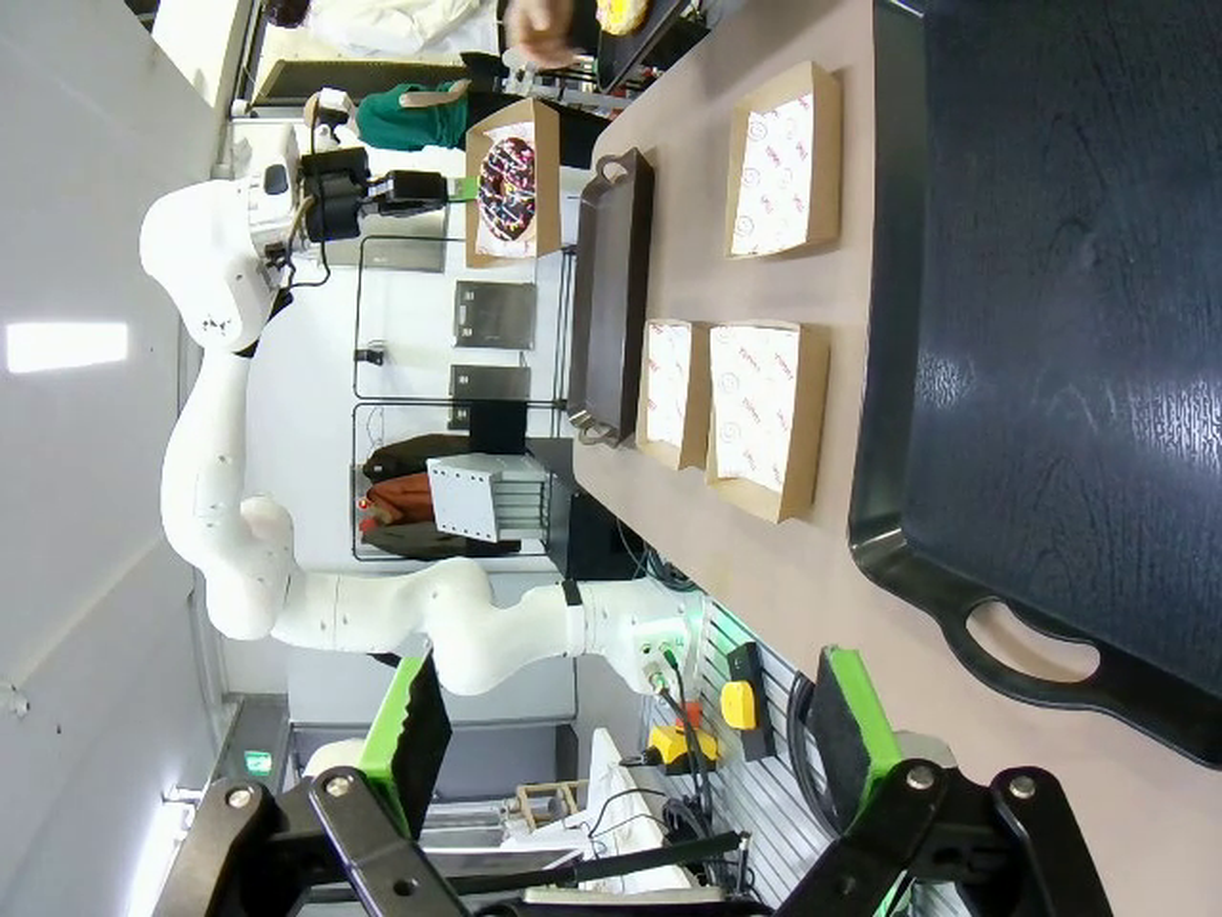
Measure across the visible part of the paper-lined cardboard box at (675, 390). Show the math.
Physical span ~ 15.2 cm
Edges: (668, 466), (682, 322)
Span in the image = sqrt((682 - 668)**2 + (466 - 322)**2) = 145 px
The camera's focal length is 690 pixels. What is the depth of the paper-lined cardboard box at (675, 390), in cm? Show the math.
Depth = focal length * physical span / span in the image = 690 * 15.2 / 145 = 72.3 cm
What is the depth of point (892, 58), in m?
0.35
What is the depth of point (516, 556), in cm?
430.8
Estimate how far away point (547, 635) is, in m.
1.00
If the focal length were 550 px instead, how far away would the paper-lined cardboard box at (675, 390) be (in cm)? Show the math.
Depth = focal length * physical span / span in the image = 550 * 15.2 / 145 = 57.7 cm
